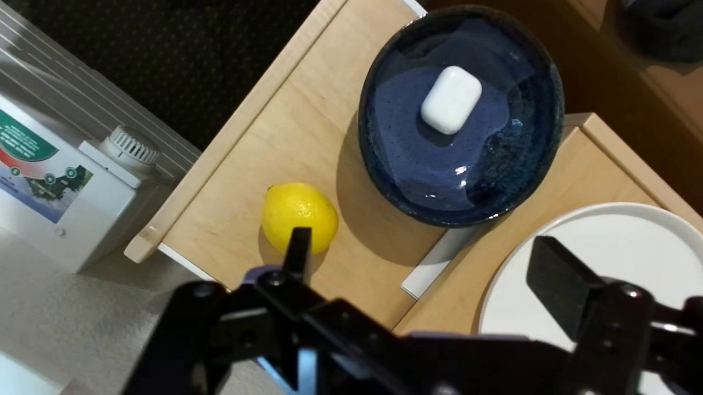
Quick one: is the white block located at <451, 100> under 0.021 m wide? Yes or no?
no

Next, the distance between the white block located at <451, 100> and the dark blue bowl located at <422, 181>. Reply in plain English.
That's roughly 0.080 m.

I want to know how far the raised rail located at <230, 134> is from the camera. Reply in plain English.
That's 0.391 m.

